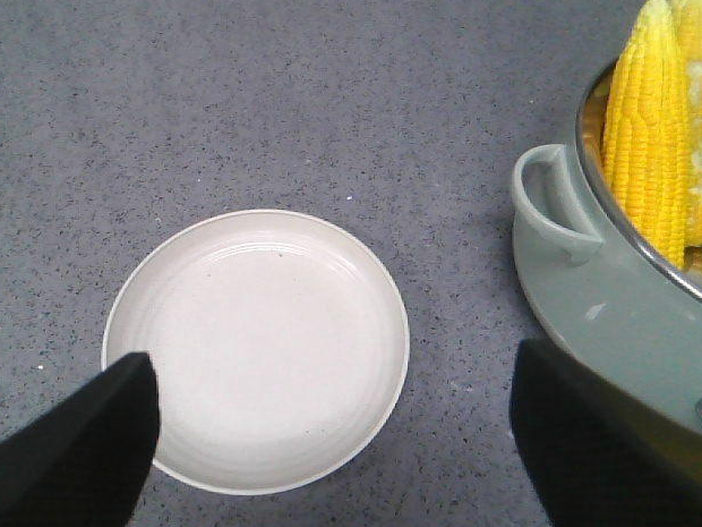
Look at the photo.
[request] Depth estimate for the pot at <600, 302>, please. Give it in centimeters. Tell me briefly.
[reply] I'd say 32.0 centimetres.
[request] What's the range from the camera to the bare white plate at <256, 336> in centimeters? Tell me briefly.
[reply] It's roughly 38.1 centimetres from the lens.
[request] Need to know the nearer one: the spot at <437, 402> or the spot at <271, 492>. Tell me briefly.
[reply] I'd say the spot at <271, 492>.
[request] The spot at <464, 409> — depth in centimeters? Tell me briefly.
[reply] Roughly 37.3 centimetres from the viewpoint.
